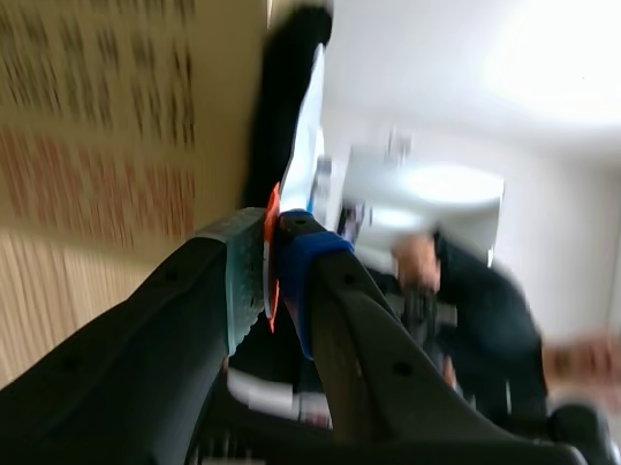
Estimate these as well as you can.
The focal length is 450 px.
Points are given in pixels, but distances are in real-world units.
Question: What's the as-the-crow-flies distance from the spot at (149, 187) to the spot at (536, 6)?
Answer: Just about 157.1 centimeters.

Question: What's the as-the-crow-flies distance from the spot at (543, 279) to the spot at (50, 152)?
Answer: Just about 259.6 centimeters.

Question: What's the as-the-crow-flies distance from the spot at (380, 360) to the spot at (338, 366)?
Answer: Just about 1.5 centimeters.

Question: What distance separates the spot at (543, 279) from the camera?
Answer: 236.5 centimeters.

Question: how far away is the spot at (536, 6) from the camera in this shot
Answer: About 134.1 centimeters.

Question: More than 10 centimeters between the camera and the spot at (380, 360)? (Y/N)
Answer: N.

